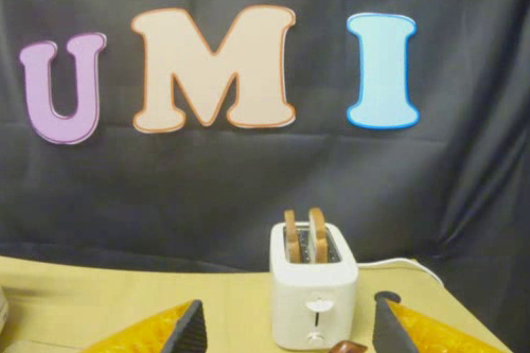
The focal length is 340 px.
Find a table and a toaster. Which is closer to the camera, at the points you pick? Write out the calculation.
Table: at (104, 301), depth ~ 54.4 cm
Toaster: at (314, 287), depth ~ 43.6 cm
Comparison: 43.6 < 54.4
Answer: toaster
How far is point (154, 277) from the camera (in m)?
0.662
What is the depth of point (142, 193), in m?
0.765
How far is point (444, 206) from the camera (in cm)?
79.5
